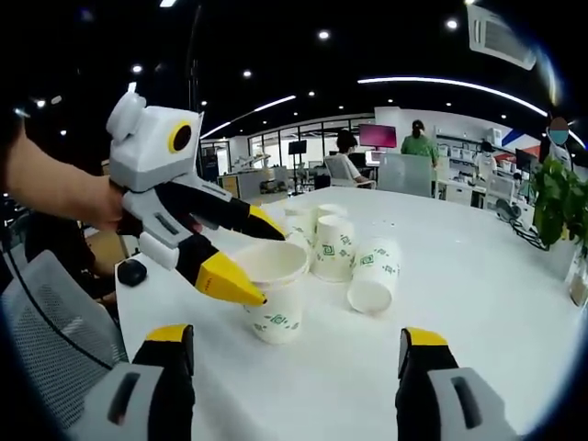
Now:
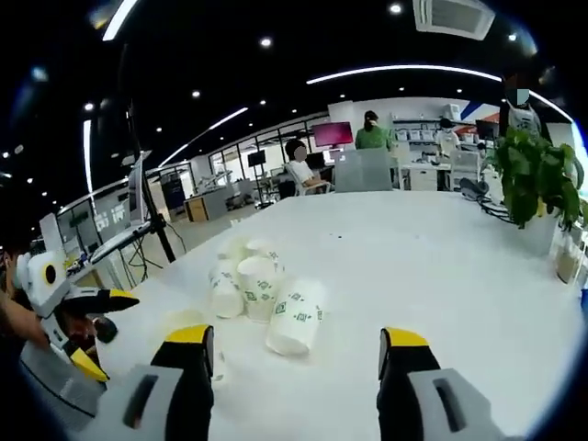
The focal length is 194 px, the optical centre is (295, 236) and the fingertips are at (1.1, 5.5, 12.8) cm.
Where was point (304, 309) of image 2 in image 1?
[390, 263]
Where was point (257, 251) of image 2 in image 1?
[333, 212]
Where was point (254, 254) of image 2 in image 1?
[330, 213]
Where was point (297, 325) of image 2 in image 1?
[385, 275]
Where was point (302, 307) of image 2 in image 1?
[388, 261]
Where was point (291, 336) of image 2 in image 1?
[381, 283]
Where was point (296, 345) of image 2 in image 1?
[381, 296]
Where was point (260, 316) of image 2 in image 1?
[331, 274]
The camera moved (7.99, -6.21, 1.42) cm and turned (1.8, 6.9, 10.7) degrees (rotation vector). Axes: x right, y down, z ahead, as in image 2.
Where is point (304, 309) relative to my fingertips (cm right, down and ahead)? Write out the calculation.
Same point in image 1: (390, 263)
Lens distortion: too large to triangulate
Depth by eye ≈ 20.5 cm
Right of the camera ≈ 1.1 cm
Down from the camera ≈ 8.1 cm
Offset = (right, down, depth) − fingertips = (1.1, 8.1, 20.5) − (1.1, 5.5, 12.8) = (0.0, 2.6, 7.7) cm
Would the fingertips close on that exact spot? no
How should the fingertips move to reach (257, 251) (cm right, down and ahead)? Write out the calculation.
Same point in image 1: (333, 212)
Lens distortion: small
With the camera's turn undone = (333, 212) rotated by (-1.8, -6.9, -10.7) degrees = (305, 214)
Disparity in x = 305 − 257 = 48 px
Pixels from centre = 305 − 295 = 10 px
Depth = (focal length × move right − pixels from centre × move ahead) / disparity = (194 × 7.99 − 10 × 1.42) / 48 = (1550.06 − 14.2) / 48 = 1535.86 / 48 = 32.0 cm
Right of the camera = (x − centre x) × depth / focal length = (257 − 295) × 32.0 / 194 = -6.3 cm
Down from the camera = (y − centre y) × depth / focal length = (251 − 236) × 32.0 / 194 = 2.5 cm
Offset = (right, down, depth) − fingertips = (-6.3, 2.5, 32.0) − (1.1, 5.5, 12.8) = (-7.4, -3.0, 19.2) cm
Would the fingertips close on that exact spot? no
